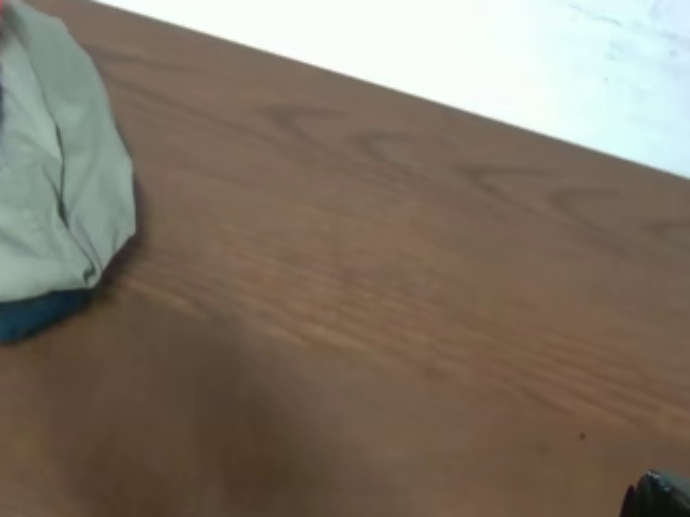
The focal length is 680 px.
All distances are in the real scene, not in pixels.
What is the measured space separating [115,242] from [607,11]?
1.632ft

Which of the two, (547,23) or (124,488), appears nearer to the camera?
(124,488)

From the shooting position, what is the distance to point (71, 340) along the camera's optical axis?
44.3 cm

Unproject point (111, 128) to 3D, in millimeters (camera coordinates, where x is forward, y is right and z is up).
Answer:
(457, -161, 89)

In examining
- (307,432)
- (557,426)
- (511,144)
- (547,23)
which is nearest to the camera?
(307,432)

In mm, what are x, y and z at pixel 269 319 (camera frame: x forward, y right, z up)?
(499, -56, -46)

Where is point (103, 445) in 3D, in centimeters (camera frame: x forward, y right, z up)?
(40.5, -14.9, -11.5)

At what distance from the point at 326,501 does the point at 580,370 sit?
24.6 cm

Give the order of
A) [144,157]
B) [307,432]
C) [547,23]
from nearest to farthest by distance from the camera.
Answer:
1. [307,432]
2. [144,157]
3. [547,23]

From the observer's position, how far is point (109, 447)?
40.6 centimetres

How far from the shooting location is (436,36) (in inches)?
26.80

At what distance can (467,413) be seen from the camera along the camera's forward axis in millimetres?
495

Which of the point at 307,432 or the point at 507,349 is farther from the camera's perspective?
the point at 507,349

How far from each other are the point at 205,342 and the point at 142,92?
0.28 metres

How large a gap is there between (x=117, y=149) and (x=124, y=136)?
14.2cm

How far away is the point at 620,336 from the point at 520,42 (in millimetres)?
298

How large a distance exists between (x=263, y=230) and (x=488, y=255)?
0.20 m

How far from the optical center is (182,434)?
424mm

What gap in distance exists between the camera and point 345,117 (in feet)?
2.22

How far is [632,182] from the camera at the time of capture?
73.8 centimetres

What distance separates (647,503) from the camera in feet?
0.30

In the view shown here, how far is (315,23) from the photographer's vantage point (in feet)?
2.25

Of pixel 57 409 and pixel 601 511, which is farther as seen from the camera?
pixel 601 511
